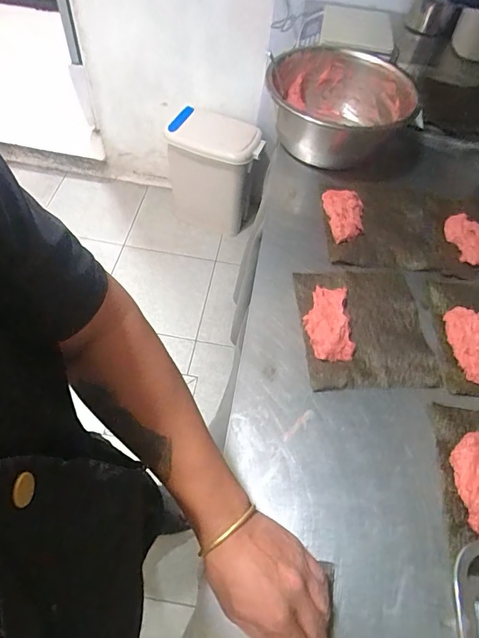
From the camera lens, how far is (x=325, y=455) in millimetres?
515

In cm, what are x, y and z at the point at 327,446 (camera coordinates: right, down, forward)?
(11.0, 15.9, 52.0)

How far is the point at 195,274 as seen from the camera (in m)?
1.68

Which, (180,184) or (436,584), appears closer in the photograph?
(436,584)

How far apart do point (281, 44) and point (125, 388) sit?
4.357 feet

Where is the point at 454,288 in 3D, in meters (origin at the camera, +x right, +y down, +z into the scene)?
(0.350, -0.049, 0.678)

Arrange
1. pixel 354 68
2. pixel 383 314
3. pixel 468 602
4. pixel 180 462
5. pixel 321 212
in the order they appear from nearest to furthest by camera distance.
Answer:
pixel 180 462 → pixel 468 602 → pixel 383 314 → pixel 321 212 → pixel 354 68

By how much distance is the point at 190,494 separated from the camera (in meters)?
0.38

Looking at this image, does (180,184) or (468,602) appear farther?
(180,184)

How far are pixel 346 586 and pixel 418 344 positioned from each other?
328mm

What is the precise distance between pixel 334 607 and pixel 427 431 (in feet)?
0.77

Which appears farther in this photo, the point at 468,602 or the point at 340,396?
the point at 340,396

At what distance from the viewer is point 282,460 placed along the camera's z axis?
1.659 ft

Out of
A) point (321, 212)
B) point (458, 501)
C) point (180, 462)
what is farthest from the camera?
point (321, 212)

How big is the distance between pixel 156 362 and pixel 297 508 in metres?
0.25

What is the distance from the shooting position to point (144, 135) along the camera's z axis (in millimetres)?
1586

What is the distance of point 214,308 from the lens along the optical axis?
1.56 metres

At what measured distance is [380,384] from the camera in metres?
0.57

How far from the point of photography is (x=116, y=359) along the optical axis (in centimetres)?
35.1

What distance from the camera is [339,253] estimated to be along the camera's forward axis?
0.71 m

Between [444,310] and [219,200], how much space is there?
3.794 ft

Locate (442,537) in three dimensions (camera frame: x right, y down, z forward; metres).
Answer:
(0.228, 0.246, 0.468)

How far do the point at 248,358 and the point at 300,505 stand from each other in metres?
0.20
